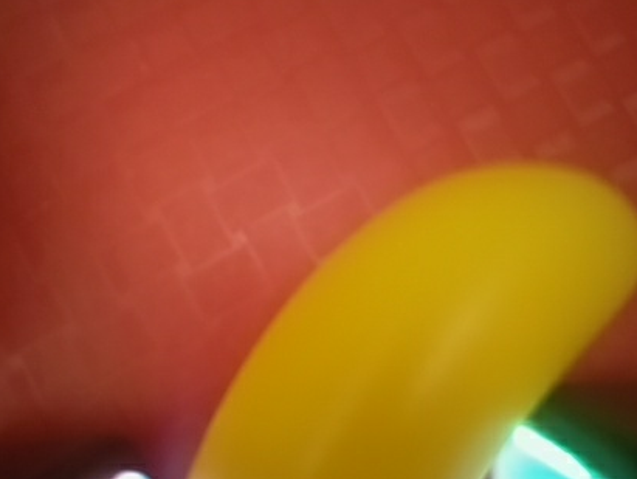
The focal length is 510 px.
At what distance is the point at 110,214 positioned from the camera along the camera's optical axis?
0.067 meters

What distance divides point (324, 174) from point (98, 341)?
0.121 feet

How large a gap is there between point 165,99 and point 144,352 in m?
0.034

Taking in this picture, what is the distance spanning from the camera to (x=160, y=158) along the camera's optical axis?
0.069m

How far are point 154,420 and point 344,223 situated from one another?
0.036 meters

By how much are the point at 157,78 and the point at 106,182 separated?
0.052 ft

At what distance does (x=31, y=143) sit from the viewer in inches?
2.68

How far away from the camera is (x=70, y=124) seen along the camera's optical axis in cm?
6.9

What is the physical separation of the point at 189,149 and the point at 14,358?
3.5 centimetres

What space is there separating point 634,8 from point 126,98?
7.7 centimetres

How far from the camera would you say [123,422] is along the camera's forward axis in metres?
0.063

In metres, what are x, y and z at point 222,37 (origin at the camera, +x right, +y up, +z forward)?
(-0.013, 0.028, 0.072)

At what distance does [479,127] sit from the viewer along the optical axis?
0.239ft

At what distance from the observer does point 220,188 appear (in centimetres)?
6.9

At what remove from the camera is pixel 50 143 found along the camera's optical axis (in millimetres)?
68

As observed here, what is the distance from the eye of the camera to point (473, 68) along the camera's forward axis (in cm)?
7.4

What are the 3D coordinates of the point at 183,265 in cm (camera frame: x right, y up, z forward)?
(-1.8, -0.3, 6.7)

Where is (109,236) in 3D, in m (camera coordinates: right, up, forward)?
(-0.027, 0.000, 0.067)
